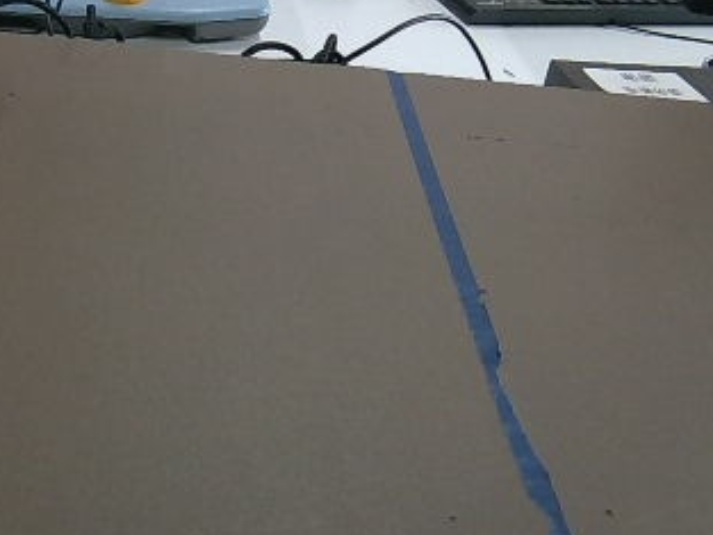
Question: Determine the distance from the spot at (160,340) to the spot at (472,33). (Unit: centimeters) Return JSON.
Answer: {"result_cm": 68.1}

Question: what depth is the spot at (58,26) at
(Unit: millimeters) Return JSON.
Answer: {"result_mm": 815}

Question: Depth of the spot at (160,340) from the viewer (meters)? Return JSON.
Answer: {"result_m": 0.396}

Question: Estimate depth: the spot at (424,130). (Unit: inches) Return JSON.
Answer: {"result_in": 22.8}

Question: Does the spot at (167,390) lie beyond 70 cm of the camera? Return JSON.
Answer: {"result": false}

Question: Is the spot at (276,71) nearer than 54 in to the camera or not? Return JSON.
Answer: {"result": true}

